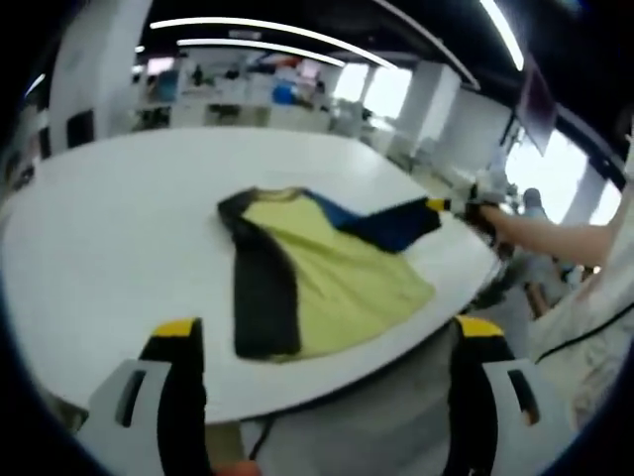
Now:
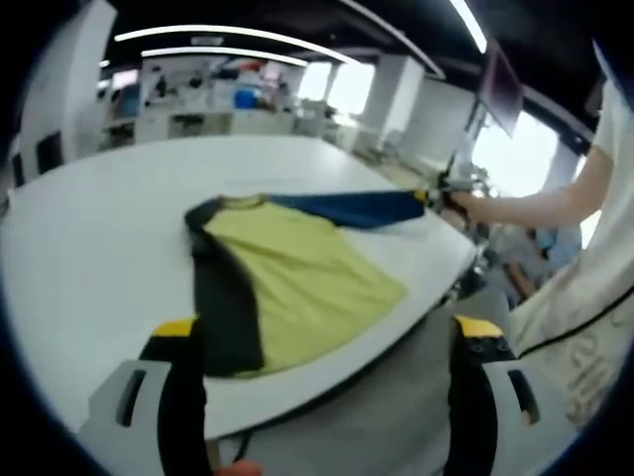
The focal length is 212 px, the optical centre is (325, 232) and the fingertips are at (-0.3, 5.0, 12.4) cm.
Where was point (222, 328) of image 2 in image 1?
[261, 313]
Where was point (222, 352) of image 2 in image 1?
[259, 336]
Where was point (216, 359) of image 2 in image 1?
[253, 342]
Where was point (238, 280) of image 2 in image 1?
[281, 267]
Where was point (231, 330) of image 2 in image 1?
[270, 315]
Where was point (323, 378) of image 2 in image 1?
[354, 367]
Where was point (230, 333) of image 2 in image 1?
[269, 318]
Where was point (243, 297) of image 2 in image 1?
[283, 285]
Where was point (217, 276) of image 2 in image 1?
[259, 263]
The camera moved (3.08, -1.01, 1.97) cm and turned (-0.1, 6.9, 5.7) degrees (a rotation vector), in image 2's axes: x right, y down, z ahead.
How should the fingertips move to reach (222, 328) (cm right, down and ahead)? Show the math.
Same point in image 1: (261, 313)
Lens distortion: too large to triangulate
Depth by eye: about 24.6 cm
Right of the camera: about -14.3 cm
Down from the camera: about 13.4 cm
Offset = (right, down, depth) - fingertips = (-14.3, 13.4, 24.6) - (-0.3, 5.0, 12.4) = (-14.0, 8.4, 12.2) cm
Would closing now pinch that exact spot? no
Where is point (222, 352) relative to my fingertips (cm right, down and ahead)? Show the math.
Same point in image 1: (259, 336)
Lens distortion: too large to triangulate
Depth by eye: about 21.6 cm
Right of the camera: about -13.3 cm
Down from the camera: about 15.5 cm
Offset = (right, down, depth) - fingertips = (-13.3, 15.5, 21.6) - (-0.3, 5.0, 12.4) = (-13.0, 10.5, 9.2) cm
Would closing now pinch that exact spot? no
